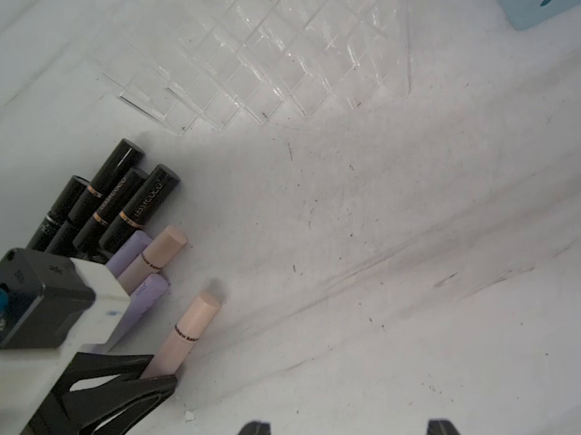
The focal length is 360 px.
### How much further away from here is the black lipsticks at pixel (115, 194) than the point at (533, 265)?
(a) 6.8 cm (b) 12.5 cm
b

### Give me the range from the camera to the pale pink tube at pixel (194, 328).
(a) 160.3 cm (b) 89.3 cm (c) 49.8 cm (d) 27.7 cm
d

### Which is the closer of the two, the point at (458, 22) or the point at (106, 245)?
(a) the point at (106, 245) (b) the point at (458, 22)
b

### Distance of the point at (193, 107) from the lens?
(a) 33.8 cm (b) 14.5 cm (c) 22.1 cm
a

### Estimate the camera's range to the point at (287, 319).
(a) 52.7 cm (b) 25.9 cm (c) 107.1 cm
b

